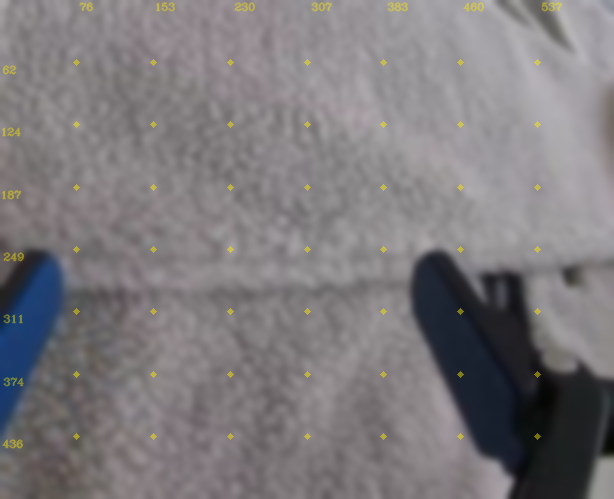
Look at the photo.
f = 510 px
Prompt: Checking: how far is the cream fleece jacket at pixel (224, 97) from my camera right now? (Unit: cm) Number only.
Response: 16.2

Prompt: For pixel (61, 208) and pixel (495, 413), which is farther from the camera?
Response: pixel (61, 208)

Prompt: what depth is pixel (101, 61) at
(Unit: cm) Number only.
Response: 14.9

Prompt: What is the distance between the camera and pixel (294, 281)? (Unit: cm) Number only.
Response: 16.1

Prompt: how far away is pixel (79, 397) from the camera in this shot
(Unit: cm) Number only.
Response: 12.8

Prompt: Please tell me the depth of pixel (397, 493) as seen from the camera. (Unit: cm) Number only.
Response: 16.1

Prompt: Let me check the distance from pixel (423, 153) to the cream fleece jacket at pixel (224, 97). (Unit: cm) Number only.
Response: 8.2

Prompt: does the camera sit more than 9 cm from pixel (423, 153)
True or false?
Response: true

